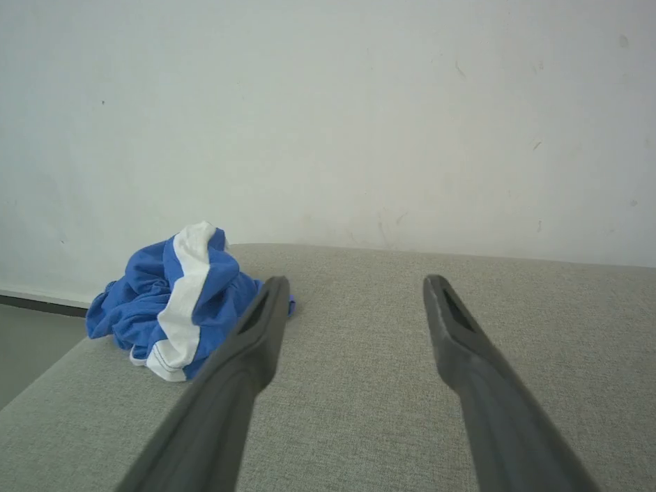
**Can you tell me whether the spot at pixel (176, 184) or the spot at pixel (67, 478) is closer to the camera?**
The spot at pixel (67, 478)

**Estimate how far the spot at pixel (79, 254) lies from the spot at pixel (357, 277) in the physical scene. (in meters)**
0.799 meters

**Quick one: depth of the spot at pixel (79, 254), in meters?**
0.900 meters

**Estimate the depth separation of the spot at pixel (92, 60) relative to the spot at pixel (392, 42). (in meters)**
0.158 meters

**From the camera, how far is the spot at pixel (336, 166), in meters?**
0.562 meters

**The spot at pixel (357, 277) — depth, in meters?**
0.424 meters

